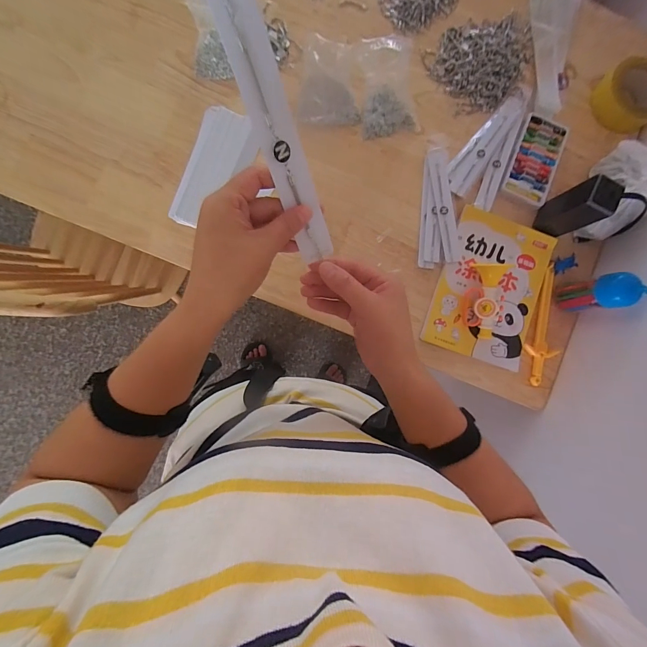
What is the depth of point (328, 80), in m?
0.569
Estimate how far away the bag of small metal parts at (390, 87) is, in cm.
60.0
